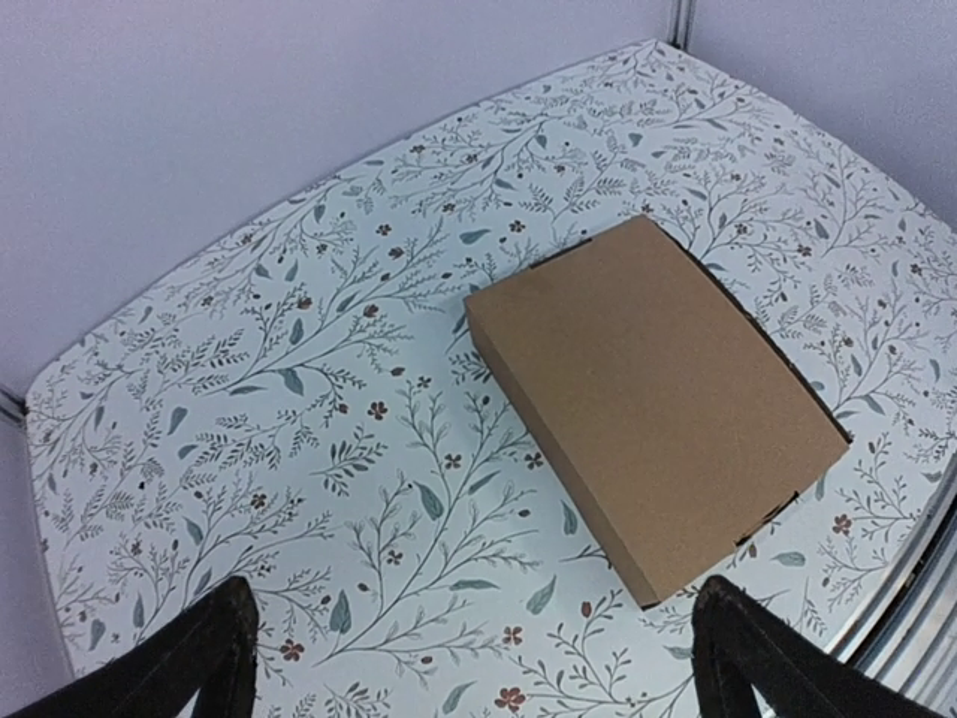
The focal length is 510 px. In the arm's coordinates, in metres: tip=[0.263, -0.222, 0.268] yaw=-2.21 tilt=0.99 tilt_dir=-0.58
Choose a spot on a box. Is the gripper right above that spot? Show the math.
Box: pixel (676, 425)
Where the gripper would land: (510, 630)
Error right in the image: about 0.116 m
Error up in the image: about 0.124 m
Image right, in the arm's axes = (cos(yaw), sin(yaw)) = (cos(-2.21), sin(-2.21)) = (-0.597, -0.803)
Image up, in the arm's axes = (-sin(yaw), cos(yaw)) = (0.803, -0.597)
Move = error right * image right + error up * image up = 0.116 * (-0.597, -0.803) + 0.124 * (0.803, -0.597) = (0.030, -0.167) m
Goal = tip + move = (0.263, -0.222) + (0.030, -0.167) = (0.293, -0.389) m
Distance to move = sqrt(0.030^2 + (-0.167)^2) = 0.170 m
Lined up (within 0.02 m)? 0.170 >= 0.02, so no
